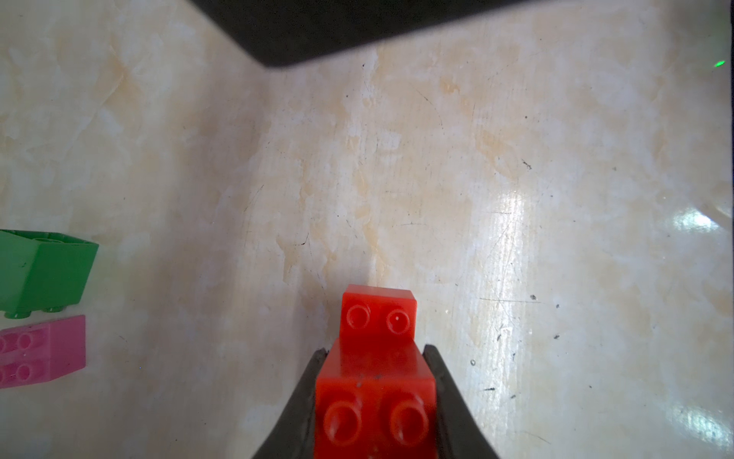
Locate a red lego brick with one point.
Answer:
(377, 358)

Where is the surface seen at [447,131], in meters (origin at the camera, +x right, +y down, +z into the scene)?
(0.054, -0.058, 0.179)

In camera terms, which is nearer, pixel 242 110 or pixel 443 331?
pixel 443 331

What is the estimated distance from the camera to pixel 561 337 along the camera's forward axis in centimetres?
16.1

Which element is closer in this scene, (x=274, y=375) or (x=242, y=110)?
(x=274, y=375)

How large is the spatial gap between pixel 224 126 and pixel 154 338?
0.142m

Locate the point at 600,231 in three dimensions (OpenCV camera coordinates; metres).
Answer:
(0.151, 0.008, 0.168)

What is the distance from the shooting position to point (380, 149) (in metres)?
0.179

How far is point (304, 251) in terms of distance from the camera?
17.2cm

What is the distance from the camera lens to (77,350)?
165 millimetres

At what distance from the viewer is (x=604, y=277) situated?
0.165 metres

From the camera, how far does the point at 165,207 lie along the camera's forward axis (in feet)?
0.584

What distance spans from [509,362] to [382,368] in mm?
127

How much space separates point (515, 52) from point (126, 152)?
11.28 inches

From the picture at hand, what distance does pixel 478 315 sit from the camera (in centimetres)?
16.4

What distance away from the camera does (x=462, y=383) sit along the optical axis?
16.0cm

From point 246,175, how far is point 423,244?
0.130 metres
